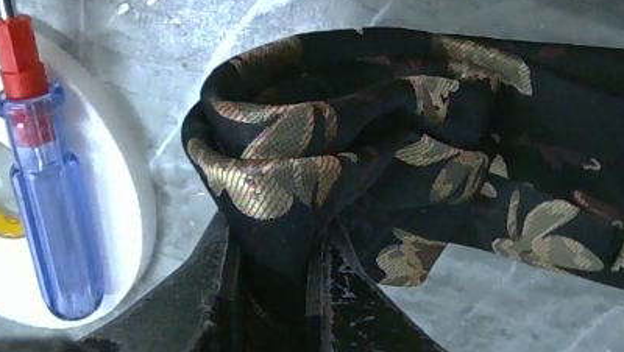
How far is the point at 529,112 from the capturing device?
0.160 m

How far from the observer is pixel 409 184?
0.144m

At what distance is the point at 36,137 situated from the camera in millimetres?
198

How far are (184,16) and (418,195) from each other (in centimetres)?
9.0

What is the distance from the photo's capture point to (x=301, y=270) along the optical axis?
0.107 metres

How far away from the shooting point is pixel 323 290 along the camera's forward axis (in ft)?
0.316

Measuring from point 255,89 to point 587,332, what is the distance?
0.128 meters

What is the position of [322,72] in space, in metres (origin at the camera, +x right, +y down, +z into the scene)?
(0.002, -0.022, 0.143)

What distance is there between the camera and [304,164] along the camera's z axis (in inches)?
4.37

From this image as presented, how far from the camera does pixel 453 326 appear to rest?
0.212 meters

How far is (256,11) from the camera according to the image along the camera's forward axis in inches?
7.28

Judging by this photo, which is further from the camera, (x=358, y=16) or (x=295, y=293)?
(x=358, y=16)

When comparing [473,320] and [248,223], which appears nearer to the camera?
[248,223]

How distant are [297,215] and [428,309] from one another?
114 millimetres

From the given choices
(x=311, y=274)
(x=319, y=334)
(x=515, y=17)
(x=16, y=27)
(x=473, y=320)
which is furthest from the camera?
(x=473, y=320)

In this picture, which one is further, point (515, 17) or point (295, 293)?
point (515, 17)

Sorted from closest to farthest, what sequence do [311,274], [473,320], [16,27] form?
[311,274]
[16,27]
[473,320]

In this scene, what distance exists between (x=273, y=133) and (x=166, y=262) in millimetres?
139

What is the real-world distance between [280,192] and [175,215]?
12.7 centimetres

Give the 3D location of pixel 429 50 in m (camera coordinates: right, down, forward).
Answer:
(0.028, -0.030, 0.158)

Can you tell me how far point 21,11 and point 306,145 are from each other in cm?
13.9

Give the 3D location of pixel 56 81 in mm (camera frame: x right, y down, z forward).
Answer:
(-78, -29, 205)

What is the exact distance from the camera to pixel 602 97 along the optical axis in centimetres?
15.4
